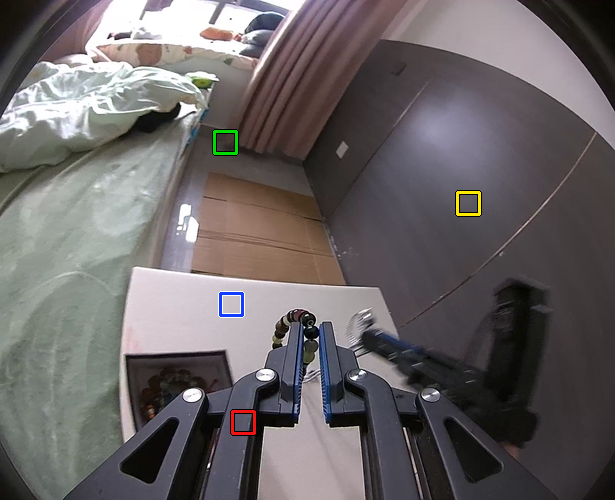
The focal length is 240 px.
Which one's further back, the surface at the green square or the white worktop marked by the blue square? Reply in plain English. That would be the surface at the green square.
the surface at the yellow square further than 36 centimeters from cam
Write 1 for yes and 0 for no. 1
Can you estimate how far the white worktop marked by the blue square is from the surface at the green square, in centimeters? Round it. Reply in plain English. About 152 centimeters, straight-line.
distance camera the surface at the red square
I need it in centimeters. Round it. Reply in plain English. The surface at the red square sits about 5 centimeters away.
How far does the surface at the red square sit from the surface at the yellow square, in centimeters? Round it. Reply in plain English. About 79 centimeters apart.
